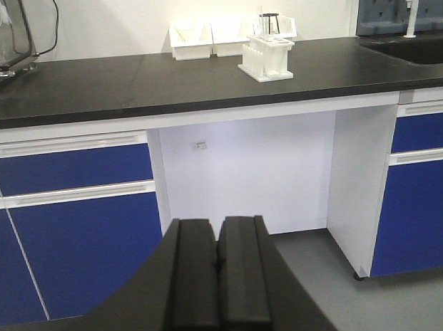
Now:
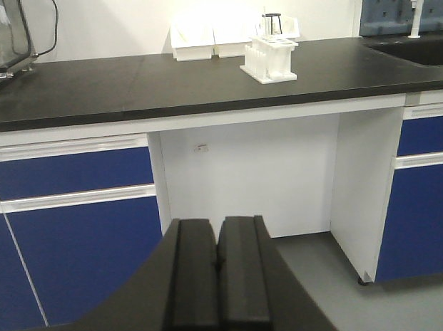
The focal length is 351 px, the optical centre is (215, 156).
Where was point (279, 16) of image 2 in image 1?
[276, 15]
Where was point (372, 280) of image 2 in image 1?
[368, 275]
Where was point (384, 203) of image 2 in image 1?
[379, 200]
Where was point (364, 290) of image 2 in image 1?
[360, 286]
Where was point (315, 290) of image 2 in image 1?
[312, 285]
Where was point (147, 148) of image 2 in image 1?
[146, 145]
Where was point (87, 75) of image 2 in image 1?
[87, 74]
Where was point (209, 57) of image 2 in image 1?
[208, 56]
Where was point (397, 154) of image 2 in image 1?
[391, 151]
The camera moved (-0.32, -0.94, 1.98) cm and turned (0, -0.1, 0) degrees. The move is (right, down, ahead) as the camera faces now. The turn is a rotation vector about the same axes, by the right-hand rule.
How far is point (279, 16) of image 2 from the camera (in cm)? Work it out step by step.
In image 1: (276, 15)
Lens distortion: small
With the camera's turn undone = (276, 15) rotated by (0, 0.1, 0) degrees = (277, 15)
Disparity in x = 277 − 279 = -2 px, too small to triangulate
Estimated depth ≈ 135.3 cm
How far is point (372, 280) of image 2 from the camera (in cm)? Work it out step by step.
In image 1: (368, 275)
Lens distortion: small
With the camera's turn undone = (368, 275) rotated by (0, 0.1, 0) degrees = (369, 275)
Disparity in y = 275 − 280 = -5 px, too small to triangulate
Estimated depth ≈ 119.3 cm
